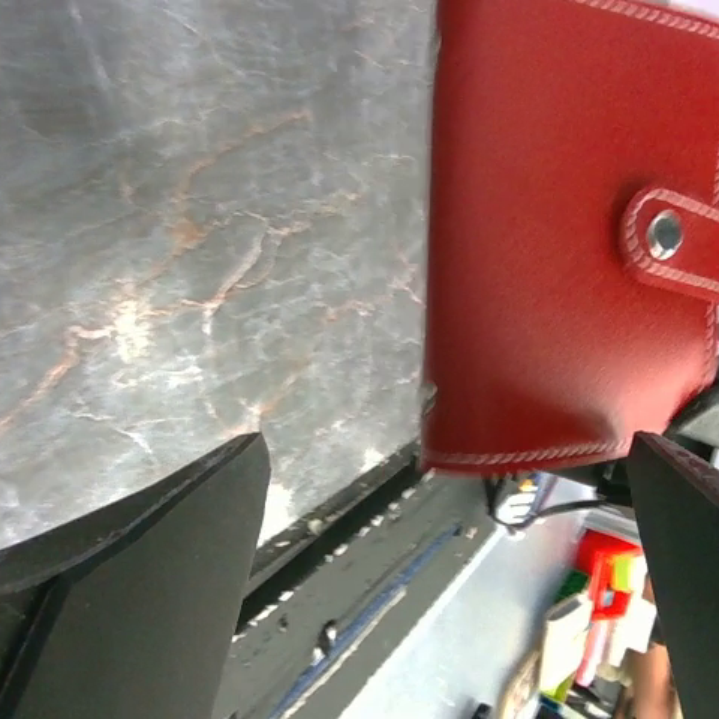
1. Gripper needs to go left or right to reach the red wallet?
right
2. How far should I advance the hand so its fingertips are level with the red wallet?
3.2 cm
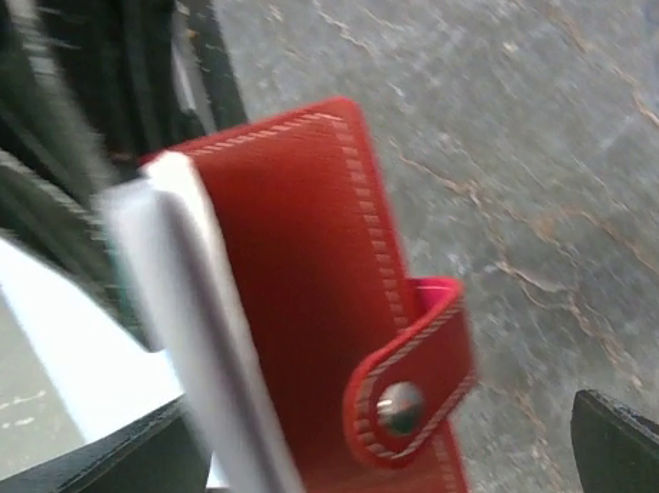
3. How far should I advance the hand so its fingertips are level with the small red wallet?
0.9 cm
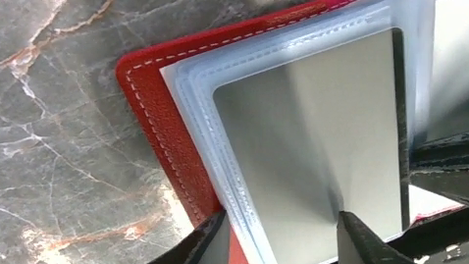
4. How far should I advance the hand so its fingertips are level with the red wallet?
1.0 cm
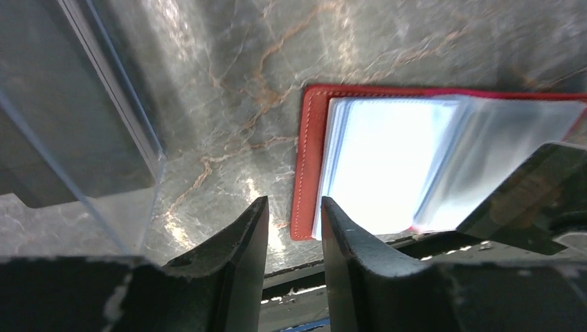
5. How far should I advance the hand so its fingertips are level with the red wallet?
3.3 cm
